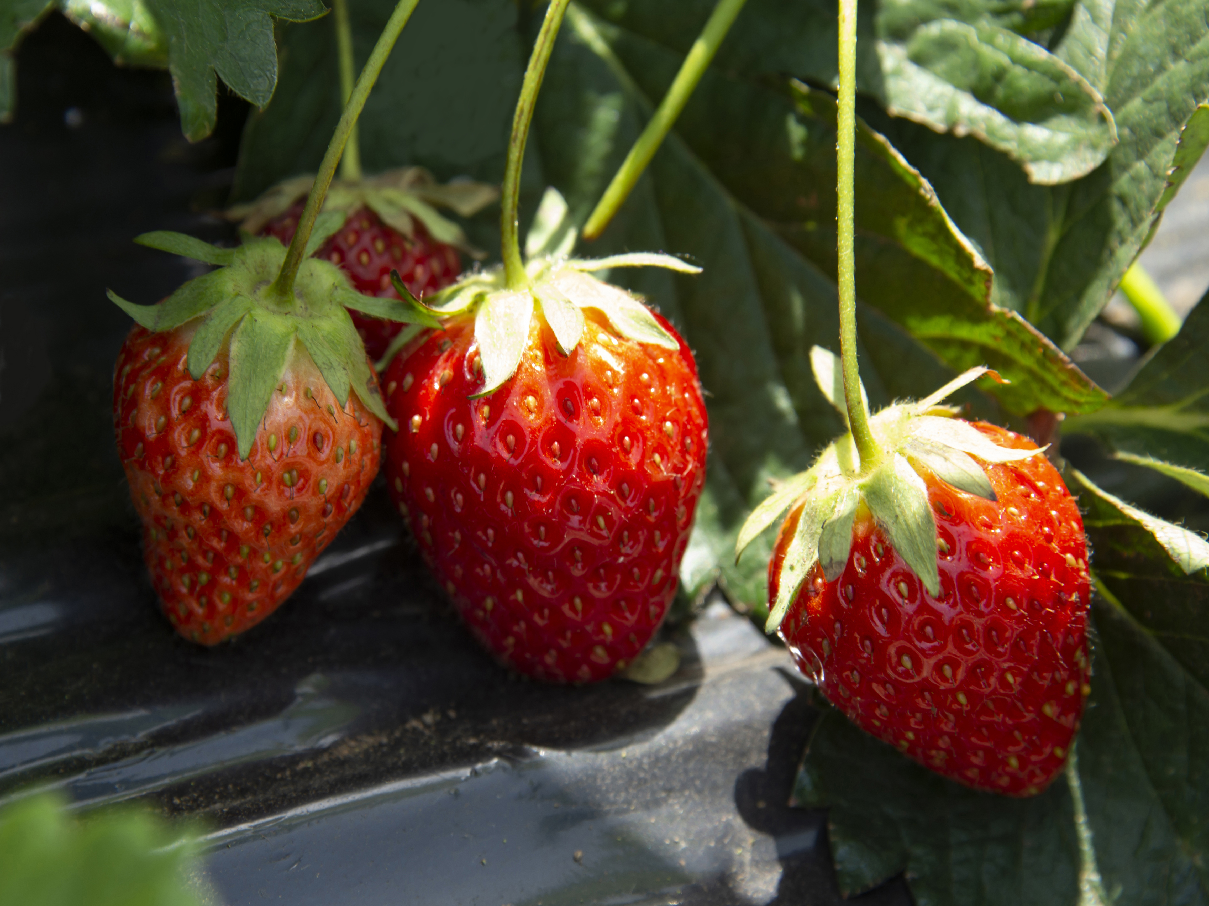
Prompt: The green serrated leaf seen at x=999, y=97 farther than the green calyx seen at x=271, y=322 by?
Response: 24mm

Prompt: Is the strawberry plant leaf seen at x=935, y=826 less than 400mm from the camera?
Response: Yes

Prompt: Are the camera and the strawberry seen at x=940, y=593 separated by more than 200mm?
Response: No

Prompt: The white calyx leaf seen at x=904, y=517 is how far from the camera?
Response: 141mm

